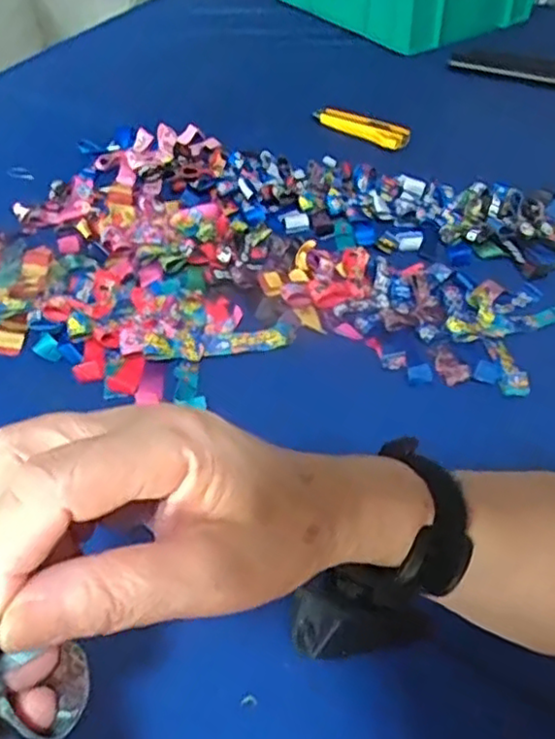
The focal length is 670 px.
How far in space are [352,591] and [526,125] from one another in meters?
0.96

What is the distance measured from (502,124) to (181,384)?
79.7 centimetres

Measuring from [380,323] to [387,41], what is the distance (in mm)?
689

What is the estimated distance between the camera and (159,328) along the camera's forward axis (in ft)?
1.98

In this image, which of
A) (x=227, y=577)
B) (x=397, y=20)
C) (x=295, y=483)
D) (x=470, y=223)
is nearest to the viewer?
(x=227, y=577)

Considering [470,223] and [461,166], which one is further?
[461,166]

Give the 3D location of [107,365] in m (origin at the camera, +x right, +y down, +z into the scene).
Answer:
(-0.148, -0.004, 0.594)

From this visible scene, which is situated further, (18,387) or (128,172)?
(128,172)

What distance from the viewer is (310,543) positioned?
0.25 metres

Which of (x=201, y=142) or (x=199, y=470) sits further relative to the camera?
(x=201, y=142)

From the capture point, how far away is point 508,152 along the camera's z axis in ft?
3.80

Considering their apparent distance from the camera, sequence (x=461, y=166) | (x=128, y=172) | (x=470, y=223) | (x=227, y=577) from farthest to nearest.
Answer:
(x=461, y=166), (x=128, y=172), (x=470, y=223), (x=227, y=577)

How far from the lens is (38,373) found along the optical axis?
594 mm

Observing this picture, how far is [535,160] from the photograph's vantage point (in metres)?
1.17

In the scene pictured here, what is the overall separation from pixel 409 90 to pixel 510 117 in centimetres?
17.4

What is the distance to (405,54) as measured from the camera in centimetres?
103.8

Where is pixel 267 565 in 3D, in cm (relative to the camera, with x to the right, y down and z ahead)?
(-0.3, 6.6, 23.2)

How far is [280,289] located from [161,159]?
281 millimetres

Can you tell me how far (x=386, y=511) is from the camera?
10.93 inches

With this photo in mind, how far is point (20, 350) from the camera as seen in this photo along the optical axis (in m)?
0.61

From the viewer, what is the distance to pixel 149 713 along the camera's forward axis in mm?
386

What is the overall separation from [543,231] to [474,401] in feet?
0.78

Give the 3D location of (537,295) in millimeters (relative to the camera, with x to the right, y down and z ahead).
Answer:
(240, -68, 613)
